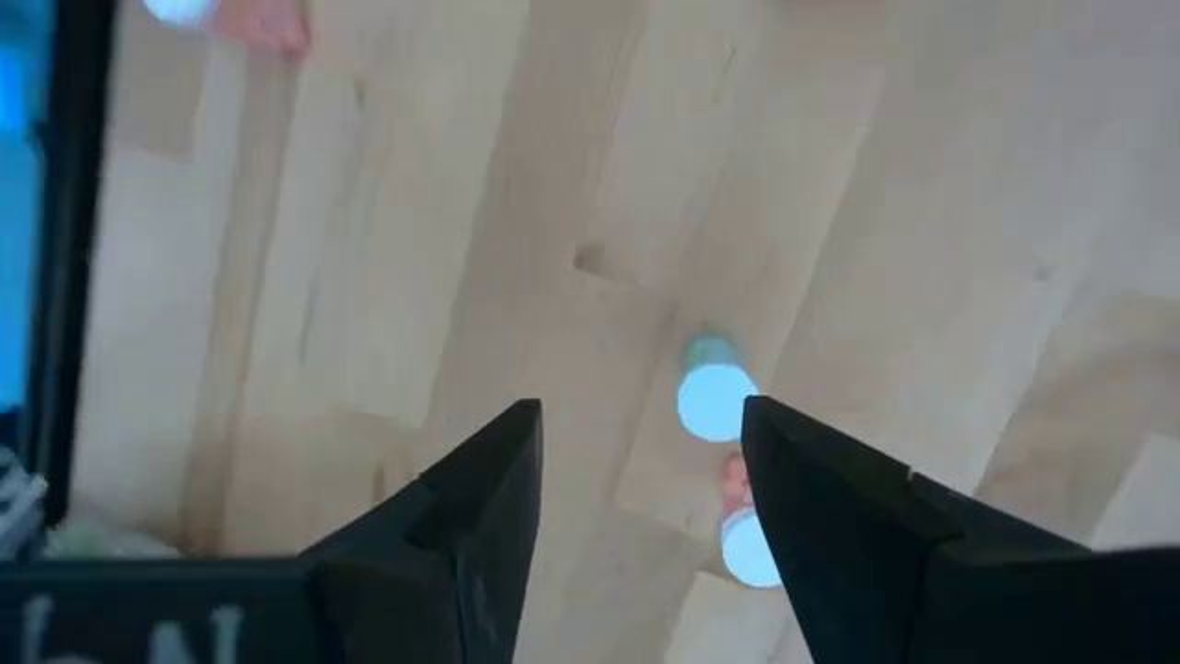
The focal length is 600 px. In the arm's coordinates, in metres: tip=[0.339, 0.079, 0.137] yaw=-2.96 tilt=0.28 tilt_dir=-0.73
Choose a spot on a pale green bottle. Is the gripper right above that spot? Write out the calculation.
Pale green bottle: pixel (712, 395)
Spot straight below the gripper: (676, 326)
Offset right in the image ≈ 0.015 m
Offset up in the image ≈ -0.015 m
Image right, in the arm's axes = (cos(yaw), sin(yaw)) = (cos(-2.96), sin(-2.96)) = (-0.984, -0.181)
Image up, in the arm's axes = (-sin(yaw), cos(yaw)) = (0.181, -0.984)
Move = offset right × image right + offset up × image up = 0.015 × (-0.984, -0.181) + (-0.015) × (0.181, -0.984) = (-0.017, 0.012) m
New position = tip + move = (0.339, 0.079) + (-0.017, 0.012) = (0.322, 0.091) m
Length of the move = √((-0.017)² + 0.012²) = 0.021 m
Lined up (within 0.02 m)? 0.021 ≥ 0.02, so no
